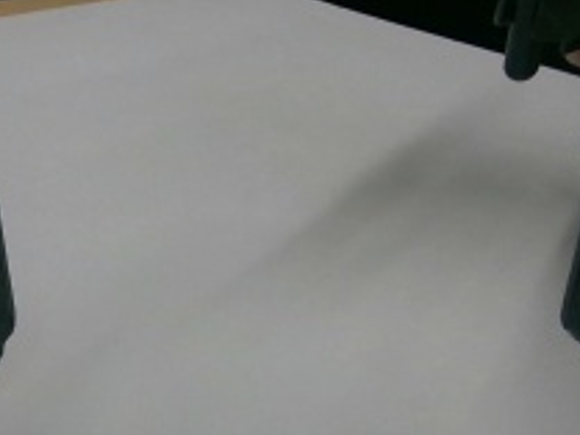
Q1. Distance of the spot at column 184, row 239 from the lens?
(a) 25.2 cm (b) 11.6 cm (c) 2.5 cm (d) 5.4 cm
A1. a

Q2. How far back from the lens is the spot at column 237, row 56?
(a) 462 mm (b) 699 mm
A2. a

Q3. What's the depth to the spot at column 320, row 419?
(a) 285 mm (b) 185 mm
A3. b

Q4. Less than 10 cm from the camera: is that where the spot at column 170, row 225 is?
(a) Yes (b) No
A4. b

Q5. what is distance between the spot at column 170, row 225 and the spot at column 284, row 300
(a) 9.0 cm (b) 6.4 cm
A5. b

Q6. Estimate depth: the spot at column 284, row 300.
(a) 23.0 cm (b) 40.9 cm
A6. a

